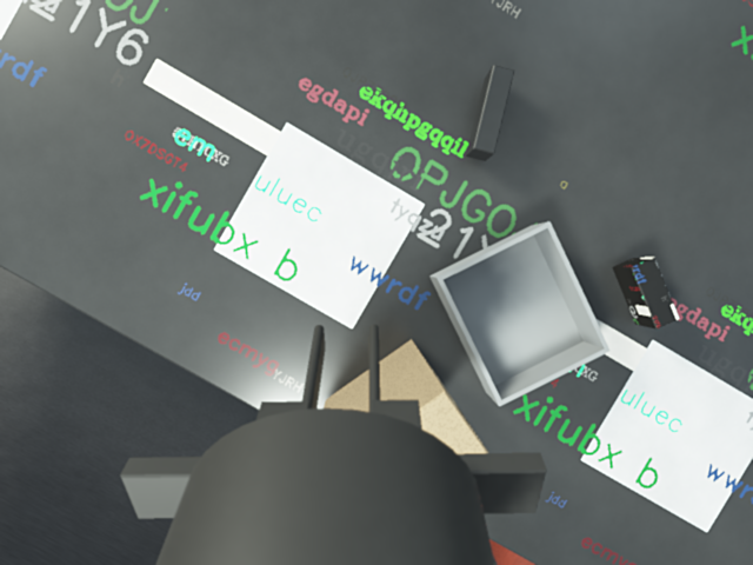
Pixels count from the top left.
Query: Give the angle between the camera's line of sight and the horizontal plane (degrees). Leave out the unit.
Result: 87
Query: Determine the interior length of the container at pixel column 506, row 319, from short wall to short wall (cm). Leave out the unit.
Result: 10.1
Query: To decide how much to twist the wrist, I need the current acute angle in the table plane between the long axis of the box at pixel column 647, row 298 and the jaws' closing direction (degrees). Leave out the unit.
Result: 67
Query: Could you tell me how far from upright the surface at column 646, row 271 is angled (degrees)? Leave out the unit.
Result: 90
